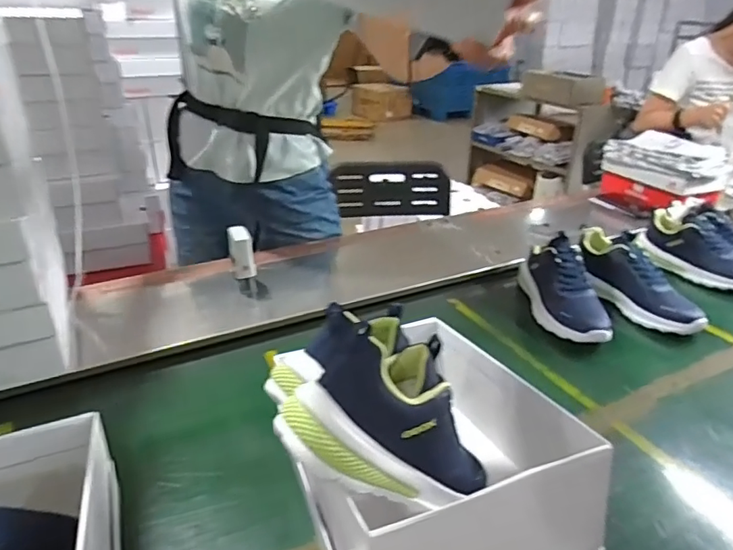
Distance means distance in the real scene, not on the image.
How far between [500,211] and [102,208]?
1.001 m

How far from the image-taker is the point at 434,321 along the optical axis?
70.6 centimetres

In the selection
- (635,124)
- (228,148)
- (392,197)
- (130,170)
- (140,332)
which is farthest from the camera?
(635,124)

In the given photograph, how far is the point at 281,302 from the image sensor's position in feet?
3.608

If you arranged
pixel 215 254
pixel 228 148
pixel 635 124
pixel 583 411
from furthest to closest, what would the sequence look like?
1. pixel 635 124
2. pixel 215 254
3. pixel 228 148
4. pixel 583 411

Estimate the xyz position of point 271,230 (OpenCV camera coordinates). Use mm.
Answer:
(-201, -95, 1124)

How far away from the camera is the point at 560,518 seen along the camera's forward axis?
43.6 cm

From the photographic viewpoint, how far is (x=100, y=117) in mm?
1272

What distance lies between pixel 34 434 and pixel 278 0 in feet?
2.416

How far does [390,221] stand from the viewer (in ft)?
7.138

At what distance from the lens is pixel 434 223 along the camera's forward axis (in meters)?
1.261

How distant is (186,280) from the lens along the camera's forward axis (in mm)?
990

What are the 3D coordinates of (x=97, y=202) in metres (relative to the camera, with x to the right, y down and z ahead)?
(-0.642, -0.174, 1.269)

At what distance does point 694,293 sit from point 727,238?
148mm

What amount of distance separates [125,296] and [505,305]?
0.700m

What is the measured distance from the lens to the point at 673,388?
809 millimetres

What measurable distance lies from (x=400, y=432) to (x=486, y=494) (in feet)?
0.303

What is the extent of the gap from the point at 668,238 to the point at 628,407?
0.472 meters

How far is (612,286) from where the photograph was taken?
95.8 centimetres

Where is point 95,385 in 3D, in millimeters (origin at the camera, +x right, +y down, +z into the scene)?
(-383, 156, 755)

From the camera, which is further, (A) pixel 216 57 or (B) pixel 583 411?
(A) pixel 216 57

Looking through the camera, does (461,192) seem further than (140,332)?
Yes

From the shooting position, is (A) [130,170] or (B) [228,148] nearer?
(B) [228,148]
